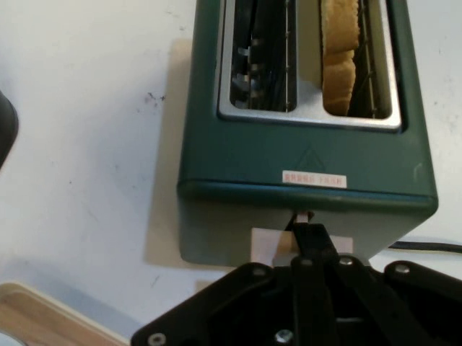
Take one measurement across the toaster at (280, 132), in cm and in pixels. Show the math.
Physical size ≈ 12.1 cm
Opposite edges: (184, 132), (426, 132)
Size in pixels = 426 - 184 = 242 px
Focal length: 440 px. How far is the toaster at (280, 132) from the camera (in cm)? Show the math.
Distance = focal length * physical size / size in pixels = 440 * 12.1 / 242 = 22.0 cm
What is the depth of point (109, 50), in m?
0.422
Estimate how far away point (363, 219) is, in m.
0.215
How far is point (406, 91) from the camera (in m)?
0.228
